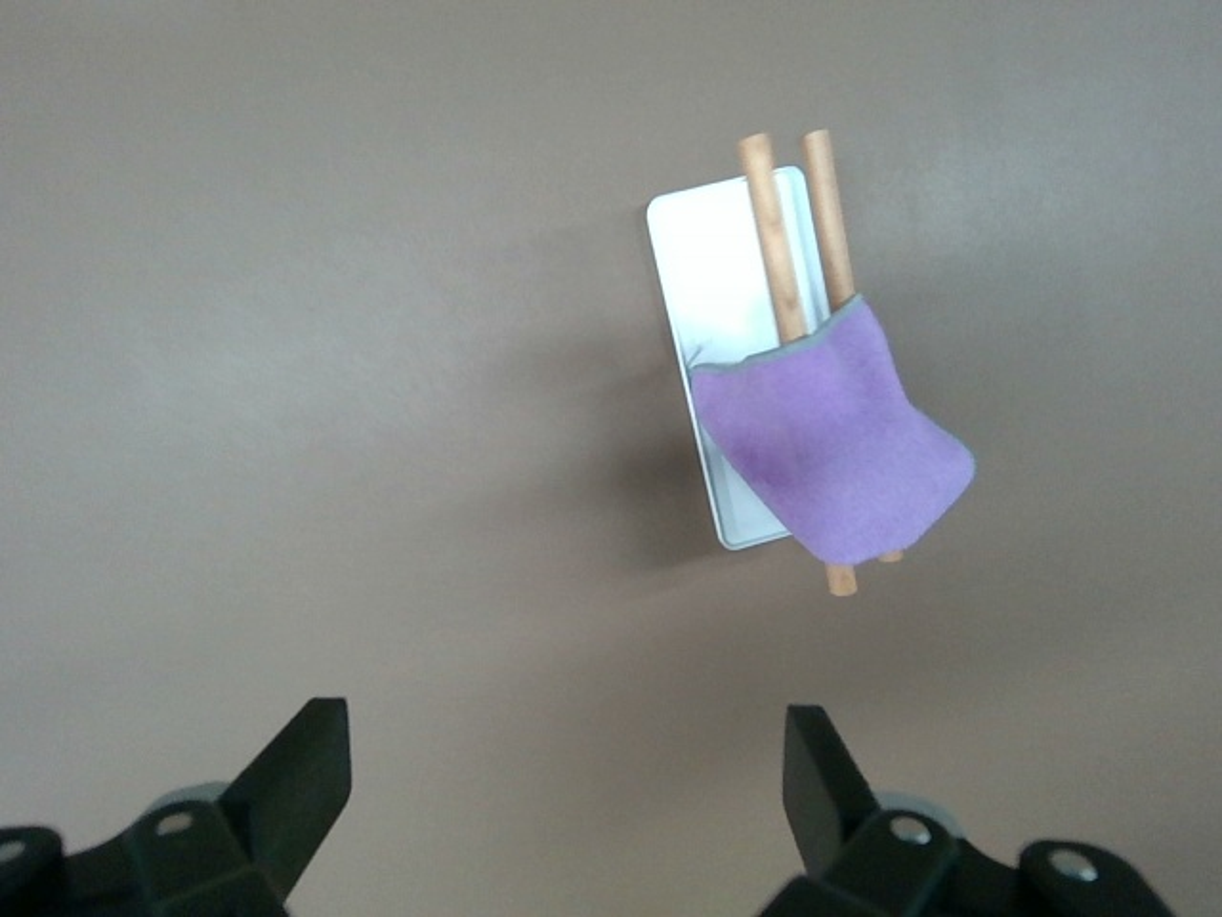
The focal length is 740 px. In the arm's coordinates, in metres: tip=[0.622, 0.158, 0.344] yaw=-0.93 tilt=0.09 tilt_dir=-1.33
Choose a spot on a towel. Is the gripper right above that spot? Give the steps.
Towel: pixel (831, 444)
Spot straight below the gripper: (559, 496)
Gap right in the image ≈ 0.139 m
Gap up in the image ≈ 0.045 m
Image right, in the arm's axes = (cos(yaw), sin(yaw)) = (cos(-0.93), sin(-0.93)) = (0.598, -0.802)
Image up, in the arm's axes = (-sin(yaw), cos(yaw)) = (0.802, 0.598)
Move = gap right * image right + gap up * image up = 0.139 * (0.598, -0.802) + 0.045 * (0.802, 0.598) = (0.119, -0.085) m
Goal = tip + move = (0.622, 0.158) + (0.119, -0.085) = (0.741, 0.073) m
Distance to move = sqrt(0.119^2 + (-0.085)^2) = 0.146 m
Lined up (within 0.02 m)? 0.146 >= 0.02, so no
